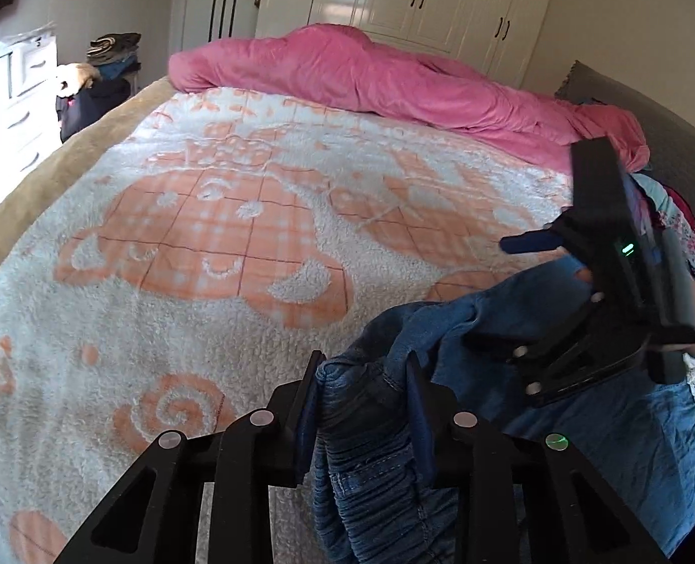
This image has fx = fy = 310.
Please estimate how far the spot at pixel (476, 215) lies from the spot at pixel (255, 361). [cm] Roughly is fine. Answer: Roughly 31 cm.
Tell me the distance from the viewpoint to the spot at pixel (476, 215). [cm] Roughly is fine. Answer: Roughly 35 cm.
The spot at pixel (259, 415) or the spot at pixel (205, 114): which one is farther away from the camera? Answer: The spot at pixel (205, 114).
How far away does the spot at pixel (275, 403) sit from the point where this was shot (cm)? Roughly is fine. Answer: Roughly 9 cm.
